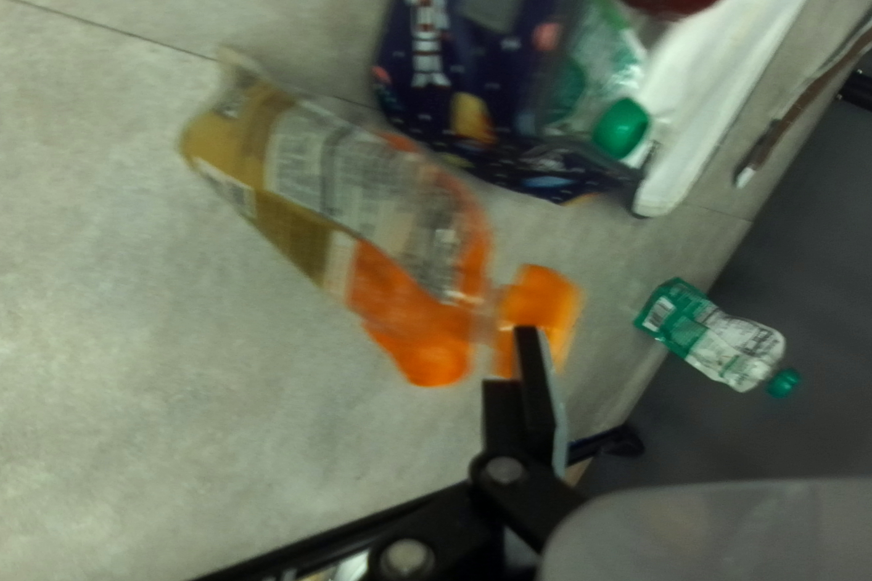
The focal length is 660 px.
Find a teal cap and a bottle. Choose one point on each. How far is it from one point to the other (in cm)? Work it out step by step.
Teal cap: at (623, 123), depth ≈ 34.9 cm
Bottle: at (726, 345), depth ≈ 64.7 cm
Offset across the image ≈ 21.8 cm
Depth offset = 64.7 - 34.9 = 29.8 cm
Distance = √(offset across the image² + depth offset²) = √(21.8² + 29.8²) = 36.9 cm
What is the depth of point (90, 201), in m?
0.232
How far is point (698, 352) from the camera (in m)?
0.655
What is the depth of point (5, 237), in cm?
22.0
